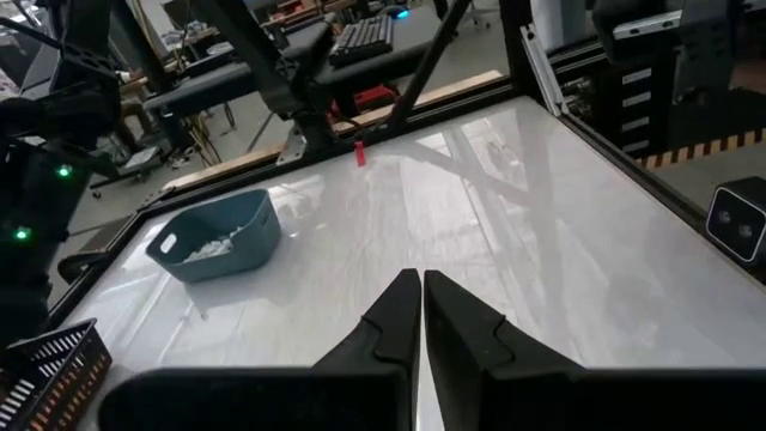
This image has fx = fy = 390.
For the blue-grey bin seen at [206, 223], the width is 0.156 metres.
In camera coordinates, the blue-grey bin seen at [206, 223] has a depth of 0.537 metres.
